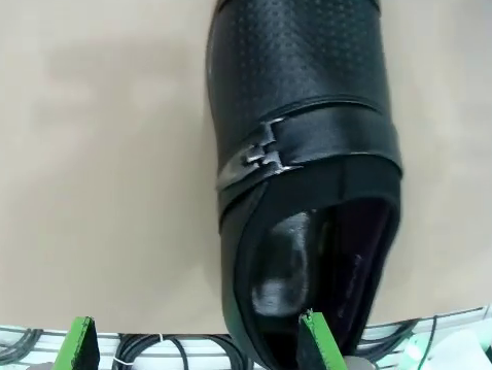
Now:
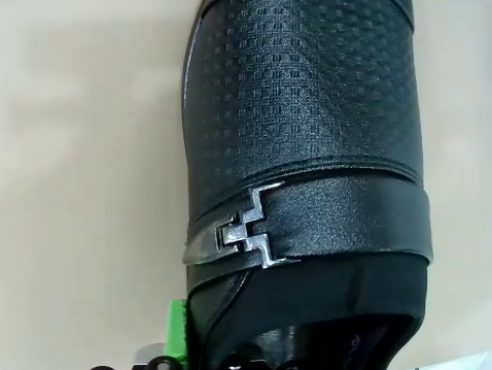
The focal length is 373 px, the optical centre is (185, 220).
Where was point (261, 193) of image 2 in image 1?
[272, 124]
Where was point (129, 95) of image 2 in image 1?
[166, 74]
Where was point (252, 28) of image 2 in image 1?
[257, 16]
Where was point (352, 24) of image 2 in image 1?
[328, 8]
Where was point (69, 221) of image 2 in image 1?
[120, 177]
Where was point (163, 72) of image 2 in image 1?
[191, 56]
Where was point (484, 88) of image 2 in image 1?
[454, 55]
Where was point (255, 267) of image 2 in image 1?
[271, 176]
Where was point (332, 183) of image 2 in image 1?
[321, 112]
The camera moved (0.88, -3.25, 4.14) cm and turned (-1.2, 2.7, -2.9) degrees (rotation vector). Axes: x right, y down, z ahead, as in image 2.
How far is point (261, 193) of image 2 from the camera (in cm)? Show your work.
Same point in image 1: (272, 124)
Lens distortion: small
Corrected for the turn = (272, 124) rotated by (1.2, -2.7, 2.9) degrees = (259, 121)
Disparity in y = 121 - 193 = -72 px
Pixels from centre = 121 - 220 = -99 px
Depth = (focal length * move down - pixels from centre * move ahead) / disparity = (373 * (-3.25) - (-99) * 4.14) / (-72) = (-1212.25 - (-409.86)) / (-72) = -802.39 / (-72) = 11.1 cm
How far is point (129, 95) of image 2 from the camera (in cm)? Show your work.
Same point in image 1: (166, 74)
Lens distortion: too large to triangulate
Estimated depth ≈ 15.4 cm
